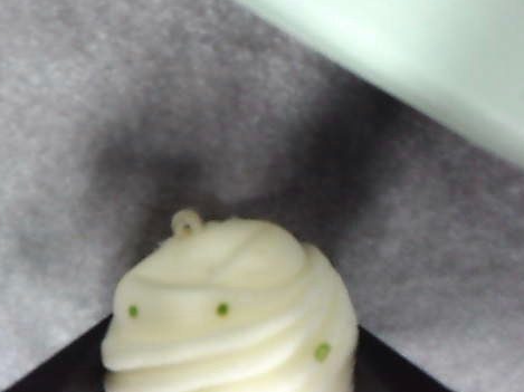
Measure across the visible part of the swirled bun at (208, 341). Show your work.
Actual size: about 4.9 cm
Opposite edges: (113, 318), (352, 378)
Apparent size = sqrt((352 - 113)^2 + (378 - 318)^2) = 246 px
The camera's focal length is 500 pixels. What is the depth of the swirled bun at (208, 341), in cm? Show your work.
Distance from the camera = focal length * actual size / apparent size = 500 * 4.9 / 246 = 10.0 cm
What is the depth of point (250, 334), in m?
0.091
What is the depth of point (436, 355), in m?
0.127
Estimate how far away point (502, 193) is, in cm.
11.1
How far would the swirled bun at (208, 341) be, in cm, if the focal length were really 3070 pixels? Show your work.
Distance from the camera = focal length * actual size / apparent size = 3070 * 4.9 / 246 = 61.2 cm
